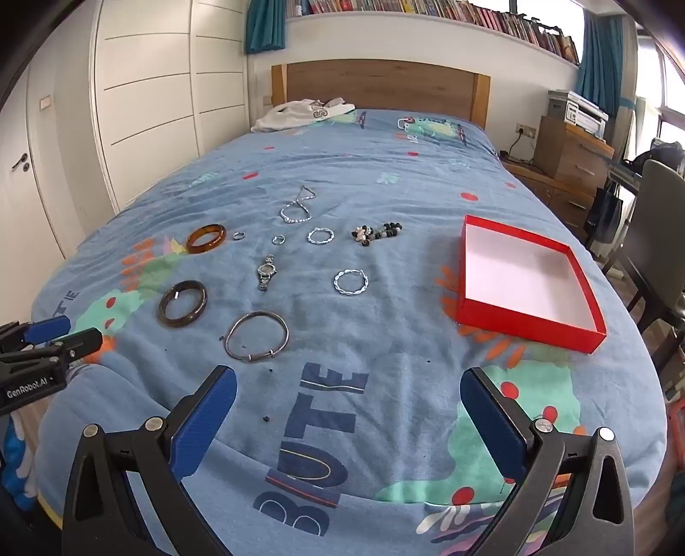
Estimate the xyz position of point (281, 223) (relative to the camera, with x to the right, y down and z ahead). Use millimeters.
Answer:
(-111, -115, 420)

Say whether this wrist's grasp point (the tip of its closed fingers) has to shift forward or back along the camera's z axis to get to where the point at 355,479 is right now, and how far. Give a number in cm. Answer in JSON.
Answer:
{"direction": "forward", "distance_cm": 4.1}

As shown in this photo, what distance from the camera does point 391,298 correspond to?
0.292 metres

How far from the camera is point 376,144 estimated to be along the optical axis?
0.912 meters

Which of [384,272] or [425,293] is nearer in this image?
[425,293]

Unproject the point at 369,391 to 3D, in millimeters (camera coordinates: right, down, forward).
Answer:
(18, 88, 219)

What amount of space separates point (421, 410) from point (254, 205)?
0.449 metres

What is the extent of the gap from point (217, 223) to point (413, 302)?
0.370m

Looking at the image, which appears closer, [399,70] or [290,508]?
[290,508]

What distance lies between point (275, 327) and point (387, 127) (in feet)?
4.412

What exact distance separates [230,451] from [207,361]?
9.6cm

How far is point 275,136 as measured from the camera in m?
1.111

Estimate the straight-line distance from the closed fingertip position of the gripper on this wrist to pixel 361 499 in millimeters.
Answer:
127

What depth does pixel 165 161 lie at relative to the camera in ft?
3.485

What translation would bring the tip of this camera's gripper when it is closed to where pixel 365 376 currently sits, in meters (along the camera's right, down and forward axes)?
(0.014, 0.040, 0.102)

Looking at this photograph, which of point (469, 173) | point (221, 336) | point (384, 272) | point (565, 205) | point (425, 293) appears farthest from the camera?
point (565, 205)

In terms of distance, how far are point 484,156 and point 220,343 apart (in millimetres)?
1276

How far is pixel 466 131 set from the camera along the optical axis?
1162 millimetres

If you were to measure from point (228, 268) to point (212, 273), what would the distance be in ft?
0.080

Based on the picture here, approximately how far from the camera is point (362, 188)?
528 mm

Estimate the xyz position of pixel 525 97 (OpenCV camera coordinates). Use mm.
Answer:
(1263, -1391, 1174)

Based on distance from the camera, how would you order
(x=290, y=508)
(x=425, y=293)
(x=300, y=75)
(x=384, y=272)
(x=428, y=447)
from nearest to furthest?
(x=290, y=508) < (x=428, y=447) < (x=425, y=293) < (x=384, y=272) < (x=300, y=75)

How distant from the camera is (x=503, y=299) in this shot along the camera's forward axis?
0.978 ft

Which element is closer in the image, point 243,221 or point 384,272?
point 384,272

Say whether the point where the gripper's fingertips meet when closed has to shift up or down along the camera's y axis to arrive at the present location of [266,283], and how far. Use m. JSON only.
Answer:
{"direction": "up", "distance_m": 0.047}

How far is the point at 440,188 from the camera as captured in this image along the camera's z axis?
0.573 metres

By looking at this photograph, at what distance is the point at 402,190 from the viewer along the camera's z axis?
1.773 ft
